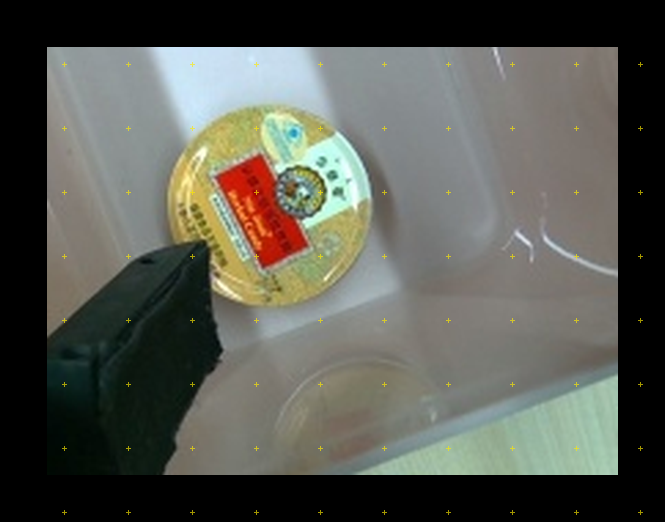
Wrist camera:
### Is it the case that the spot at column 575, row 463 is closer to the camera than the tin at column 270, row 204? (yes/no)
No.

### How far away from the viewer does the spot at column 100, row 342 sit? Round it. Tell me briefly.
Maybe 7 centimeters.

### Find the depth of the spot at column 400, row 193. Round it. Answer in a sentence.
That's 23 centimeters.

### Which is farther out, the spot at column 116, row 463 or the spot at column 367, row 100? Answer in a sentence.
That would be the spot at column 367, row 100.

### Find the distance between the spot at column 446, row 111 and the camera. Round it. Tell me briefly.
Approximately 23 centimeters.

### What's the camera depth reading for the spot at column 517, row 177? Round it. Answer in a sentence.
The spot at column 517, row 177 sits about 23 centimeters away.

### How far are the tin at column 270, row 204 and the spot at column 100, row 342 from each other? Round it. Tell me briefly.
Estimated: 14 centimeters.

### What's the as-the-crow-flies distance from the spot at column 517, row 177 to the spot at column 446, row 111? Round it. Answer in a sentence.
They're about 4 centimeters apart.

